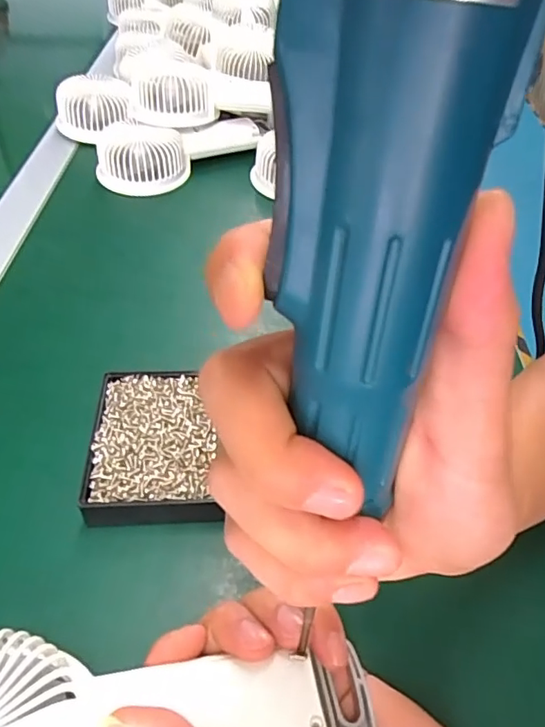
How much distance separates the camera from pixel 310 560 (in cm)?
12.9

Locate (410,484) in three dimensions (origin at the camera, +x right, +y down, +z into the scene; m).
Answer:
(0.037, 0.033, 0.139)

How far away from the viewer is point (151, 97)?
1.575 ft

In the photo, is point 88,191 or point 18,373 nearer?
point 18,373

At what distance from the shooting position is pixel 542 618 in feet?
0.854

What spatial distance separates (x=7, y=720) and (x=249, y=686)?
0.264 ft

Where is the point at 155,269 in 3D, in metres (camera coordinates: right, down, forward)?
(-0.095, -0.077, 0.414)

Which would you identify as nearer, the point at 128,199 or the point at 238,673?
the point at 238,673

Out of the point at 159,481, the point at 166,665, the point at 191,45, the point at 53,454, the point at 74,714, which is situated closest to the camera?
the point at 74,714

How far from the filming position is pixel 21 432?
0.325 metres

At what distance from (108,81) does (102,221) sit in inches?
7.60

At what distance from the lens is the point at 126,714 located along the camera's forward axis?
0.555ft

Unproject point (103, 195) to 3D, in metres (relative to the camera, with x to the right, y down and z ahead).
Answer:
(-0.159, -0.158, 0.480)

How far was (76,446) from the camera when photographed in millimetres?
317

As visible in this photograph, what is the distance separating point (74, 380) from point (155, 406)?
0.079m

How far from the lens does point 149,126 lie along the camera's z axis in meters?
0.486

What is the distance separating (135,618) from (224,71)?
541 millimetres

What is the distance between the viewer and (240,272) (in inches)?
4.45

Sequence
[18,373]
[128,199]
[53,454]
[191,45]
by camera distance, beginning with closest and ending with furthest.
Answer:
[53,454], [18,373], [128,199], [191,45]

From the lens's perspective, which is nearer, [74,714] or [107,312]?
[74,714]

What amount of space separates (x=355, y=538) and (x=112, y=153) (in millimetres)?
445

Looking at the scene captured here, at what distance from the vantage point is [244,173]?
1.730ft
